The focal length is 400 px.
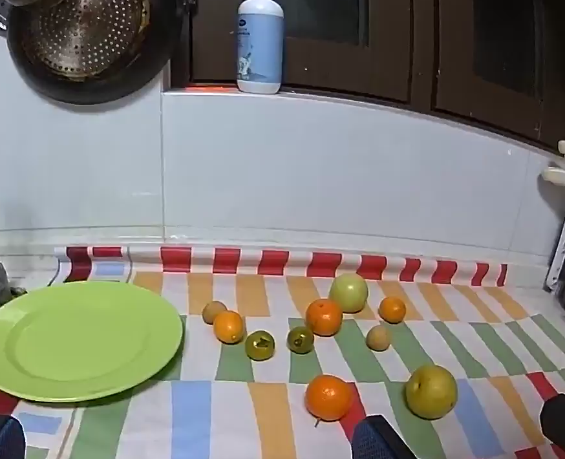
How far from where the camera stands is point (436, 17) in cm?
56.3

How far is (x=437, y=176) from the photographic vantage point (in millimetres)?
578

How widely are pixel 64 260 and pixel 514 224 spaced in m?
0.742

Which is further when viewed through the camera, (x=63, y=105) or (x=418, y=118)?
(x=418, y=118)

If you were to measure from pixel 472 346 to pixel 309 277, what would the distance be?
0.251 m

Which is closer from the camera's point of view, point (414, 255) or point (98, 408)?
point (98, 408)

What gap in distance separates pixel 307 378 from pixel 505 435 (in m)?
0.215

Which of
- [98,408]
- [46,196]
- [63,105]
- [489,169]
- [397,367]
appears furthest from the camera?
[489,169]

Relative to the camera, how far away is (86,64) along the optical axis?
0.408 meters

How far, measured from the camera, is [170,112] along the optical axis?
48.7 cm

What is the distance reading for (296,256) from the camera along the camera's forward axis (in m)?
0.554

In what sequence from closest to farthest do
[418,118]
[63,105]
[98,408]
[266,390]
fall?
1. [98,408]
2. [266,390]
3. [63,105]
4. [418,118]

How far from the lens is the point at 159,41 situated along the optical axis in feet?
1.402

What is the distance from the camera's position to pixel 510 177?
0.599m

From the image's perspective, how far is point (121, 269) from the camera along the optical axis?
520mm

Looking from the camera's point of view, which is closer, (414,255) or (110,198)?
(110,198)

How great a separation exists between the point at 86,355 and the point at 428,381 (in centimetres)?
32.4

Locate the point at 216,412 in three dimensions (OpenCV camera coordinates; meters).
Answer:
(-0.052, 0.152, 0.303)

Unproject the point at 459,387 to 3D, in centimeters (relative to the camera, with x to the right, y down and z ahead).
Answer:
(19.8, 15.4, 37.3)

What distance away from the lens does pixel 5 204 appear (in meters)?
0.479

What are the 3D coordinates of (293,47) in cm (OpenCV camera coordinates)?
(2.8, -27.0, 54.9)

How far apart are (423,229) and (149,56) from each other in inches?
18.08

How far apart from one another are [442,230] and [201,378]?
1.481 feet
